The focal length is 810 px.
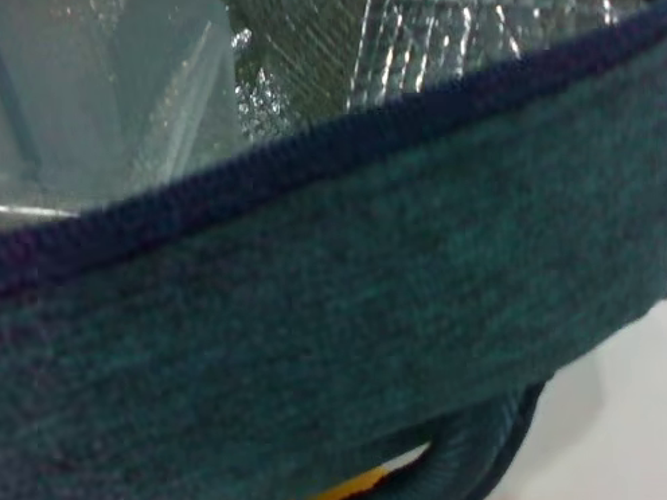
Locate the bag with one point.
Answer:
[430,493]

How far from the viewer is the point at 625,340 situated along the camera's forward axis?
0.904 ft

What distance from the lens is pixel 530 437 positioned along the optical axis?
0.251m

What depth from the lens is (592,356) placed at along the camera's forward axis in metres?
0.270

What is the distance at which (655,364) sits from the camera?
0.887 ft

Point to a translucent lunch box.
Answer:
[69,92]

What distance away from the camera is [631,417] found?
0.847 ft
